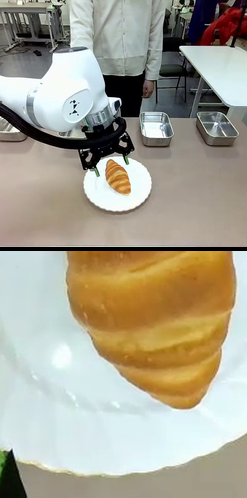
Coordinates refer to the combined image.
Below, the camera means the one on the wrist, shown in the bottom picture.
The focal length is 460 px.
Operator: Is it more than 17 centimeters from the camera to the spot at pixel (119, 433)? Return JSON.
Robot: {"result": true}
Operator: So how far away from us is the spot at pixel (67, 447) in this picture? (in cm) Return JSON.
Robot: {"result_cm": 24.7}
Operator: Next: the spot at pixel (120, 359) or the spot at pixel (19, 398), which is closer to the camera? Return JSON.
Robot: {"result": "spot at pixel (120, 359)"}
